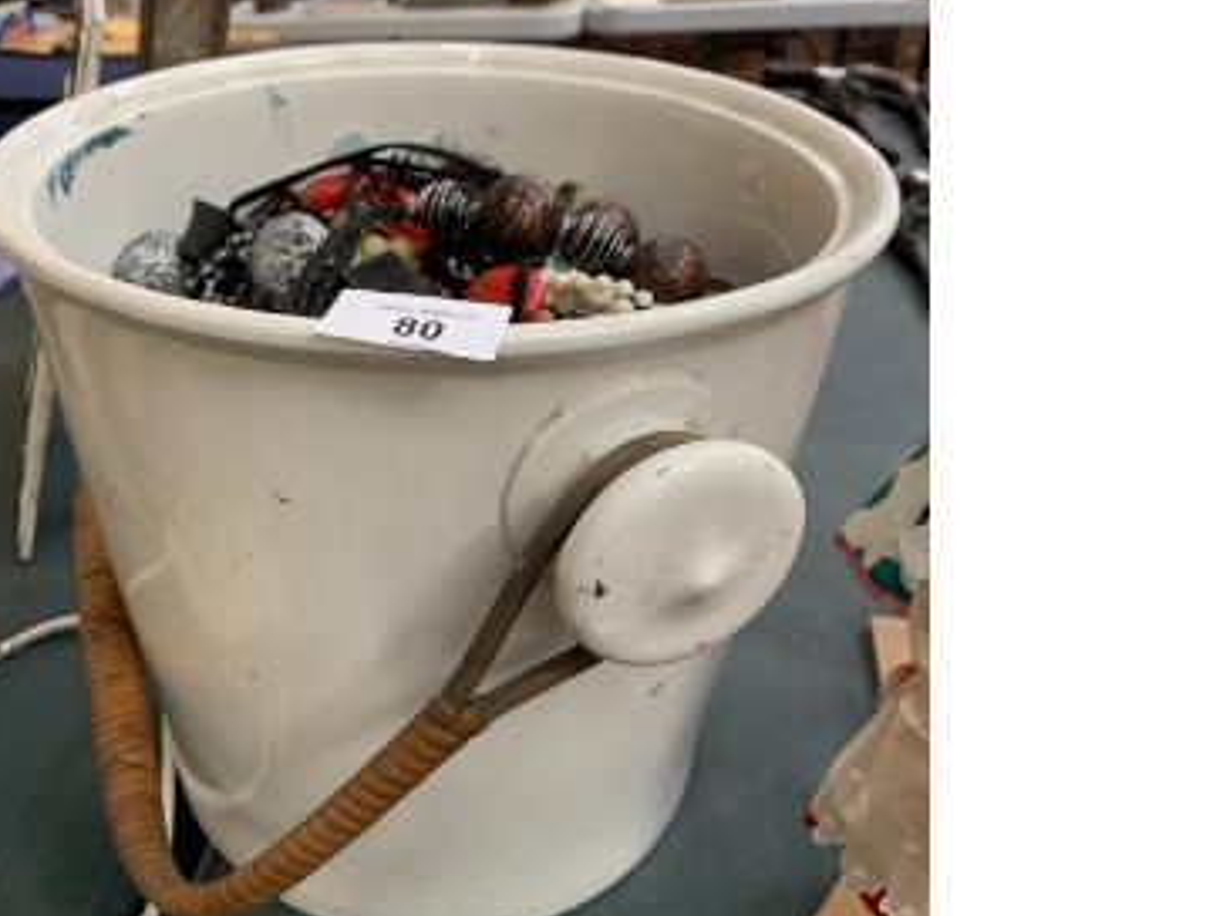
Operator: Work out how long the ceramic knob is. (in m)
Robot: I make the ceramic knob about 0.071 m.
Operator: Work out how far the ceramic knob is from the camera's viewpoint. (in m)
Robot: It's roughly 0.376 m from the lens.
